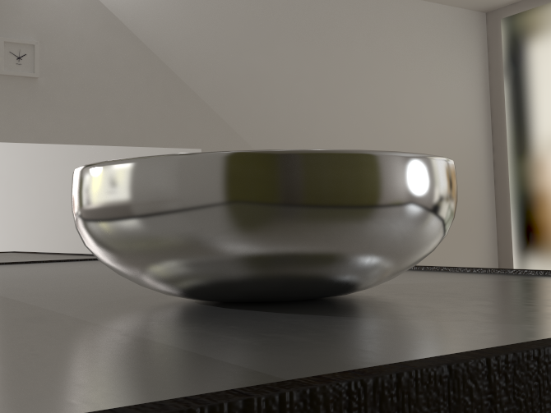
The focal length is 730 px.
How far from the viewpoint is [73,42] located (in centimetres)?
370

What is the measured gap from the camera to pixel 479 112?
518cm

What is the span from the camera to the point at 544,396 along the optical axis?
29cm

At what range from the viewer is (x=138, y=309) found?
542mm

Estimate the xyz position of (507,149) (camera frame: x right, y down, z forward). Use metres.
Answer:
(1.65, -0.40, 5.09)

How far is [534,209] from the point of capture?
4.90 metres

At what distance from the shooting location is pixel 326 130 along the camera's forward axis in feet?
14.7

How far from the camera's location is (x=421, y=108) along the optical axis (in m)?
4.90

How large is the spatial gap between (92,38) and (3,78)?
1.62 ft

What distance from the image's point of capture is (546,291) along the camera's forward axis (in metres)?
0.58

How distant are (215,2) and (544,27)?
89.0 inches

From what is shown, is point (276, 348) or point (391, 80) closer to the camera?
point (276, 348)

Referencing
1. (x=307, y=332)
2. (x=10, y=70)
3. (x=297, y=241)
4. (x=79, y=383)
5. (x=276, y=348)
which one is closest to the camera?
(x=79, y=383)

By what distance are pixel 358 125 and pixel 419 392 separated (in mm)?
4417

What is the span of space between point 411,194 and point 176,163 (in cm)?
16

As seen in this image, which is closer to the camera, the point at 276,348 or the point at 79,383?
the point at 79,383

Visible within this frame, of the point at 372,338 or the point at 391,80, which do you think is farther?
the point at 391,80

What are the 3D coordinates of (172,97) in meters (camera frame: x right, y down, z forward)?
(-0.56, -0.59, 3.96)

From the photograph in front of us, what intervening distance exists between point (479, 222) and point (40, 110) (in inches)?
121

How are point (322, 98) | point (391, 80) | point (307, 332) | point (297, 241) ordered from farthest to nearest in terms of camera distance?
point (391, 80) → point (322, 98) → point (297, 241) → point (307, 332)

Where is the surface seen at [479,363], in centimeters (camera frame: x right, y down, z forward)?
(8, 6, 27)

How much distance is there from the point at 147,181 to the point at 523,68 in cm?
492

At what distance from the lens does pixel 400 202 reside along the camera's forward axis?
1.59 feet
